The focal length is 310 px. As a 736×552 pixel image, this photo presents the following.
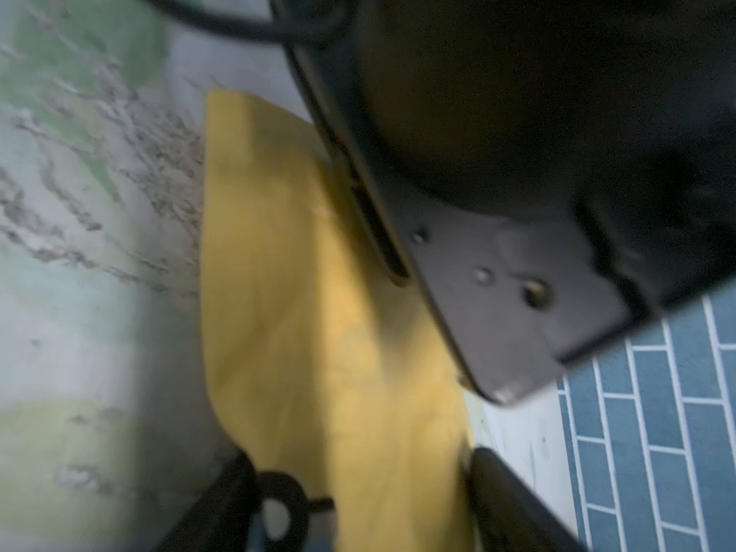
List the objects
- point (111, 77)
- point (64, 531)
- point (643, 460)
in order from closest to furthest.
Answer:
point (64, 531), point (111, 77), point (643, 460)

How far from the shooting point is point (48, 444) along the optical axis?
0.064 m

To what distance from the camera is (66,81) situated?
7.7 cm

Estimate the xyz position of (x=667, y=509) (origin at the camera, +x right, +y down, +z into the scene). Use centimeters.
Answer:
(39.0, 28.5, 41.7)

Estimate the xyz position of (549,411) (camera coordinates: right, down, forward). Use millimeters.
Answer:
(252, 175, 440)

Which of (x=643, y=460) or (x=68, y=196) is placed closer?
(x=68, y=196)

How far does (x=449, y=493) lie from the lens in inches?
3.77

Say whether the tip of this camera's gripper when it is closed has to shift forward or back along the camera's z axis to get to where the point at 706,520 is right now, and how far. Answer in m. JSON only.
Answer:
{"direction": "forward", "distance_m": 0.301}

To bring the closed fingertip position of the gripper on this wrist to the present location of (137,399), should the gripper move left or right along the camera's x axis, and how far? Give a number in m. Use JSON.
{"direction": "left", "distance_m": 0.057}

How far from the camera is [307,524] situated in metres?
0.073

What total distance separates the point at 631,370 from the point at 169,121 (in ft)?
1.908

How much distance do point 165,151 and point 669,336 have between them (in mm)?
581

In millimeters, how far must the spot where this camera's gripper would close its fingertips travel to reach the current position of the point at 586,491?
551

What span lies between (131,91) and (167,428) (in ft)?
0.301

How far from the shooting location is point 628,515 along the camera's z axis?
0.438m

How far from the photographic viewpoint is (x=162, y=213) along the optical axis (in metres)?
0.090

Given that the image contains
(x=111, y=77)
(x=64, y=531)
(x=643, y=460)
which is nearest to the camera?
(x=64, y=531)

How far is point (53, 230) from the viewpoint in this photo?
71mm

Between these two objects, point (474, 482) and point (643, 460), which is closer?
point (474, 482)

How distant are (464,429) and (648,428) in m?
0.497

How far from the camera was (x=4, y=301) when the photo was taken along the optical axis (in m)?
0.063

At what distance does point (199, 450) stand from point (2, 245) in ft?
0.218

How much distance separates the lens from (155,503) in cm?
7.7

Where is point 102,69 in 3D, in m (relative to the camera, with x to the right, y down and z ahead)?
(-0.075, -0.054, 0.084)

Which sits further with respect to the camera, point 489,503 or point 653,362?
point 653,362

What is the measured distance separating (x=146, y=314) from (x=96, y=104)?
55 mm

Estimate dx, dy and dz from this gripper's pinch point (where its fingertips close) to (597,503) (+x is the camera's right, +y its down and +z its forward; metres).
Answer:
(0.335, 0.256, 0.364)
